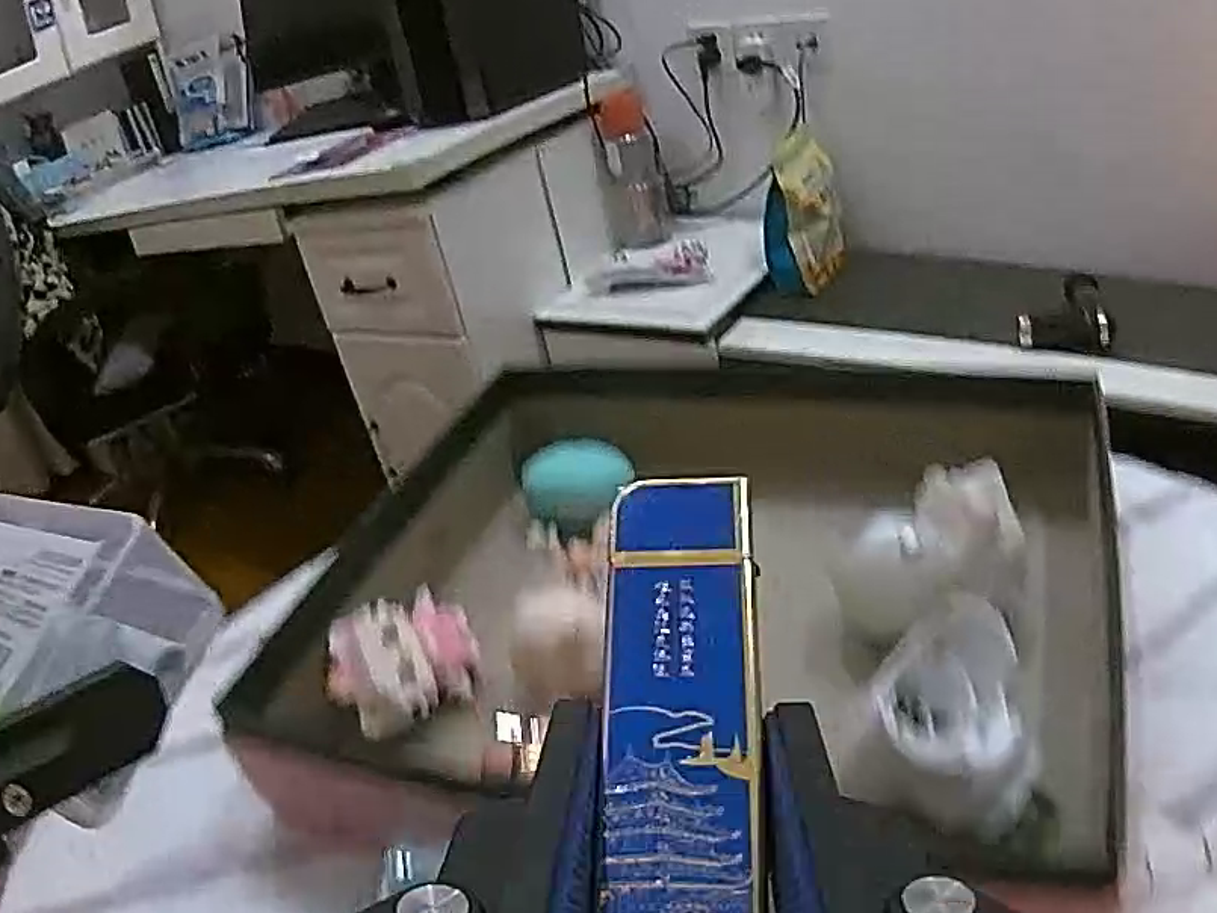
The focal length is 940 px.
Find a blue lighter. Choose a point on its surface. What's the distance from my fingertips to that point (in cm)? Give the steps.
Where the fingertips would meet: pixel (682, 757), depth: about 12.9 cm
Blue lighter: pixel (682, 765), depth: about 10.1 cm
Forward = object depth - fingertip depth = 10.1 - 12.9 = -2.8 cm
Right of the fingertips: about 0.0 cm
Down from the fingertips: about -0.7 cm
Total distance = sqrt(forward^2 + right^2 + down^2) = sqrt((-2.8)^2 + 0.0^2 + (-0.7)^2) = 2.9 cm
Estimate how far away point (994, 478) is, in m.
0.310
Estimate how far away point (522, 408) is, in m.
0.445
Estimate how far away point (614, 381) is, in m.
0.427
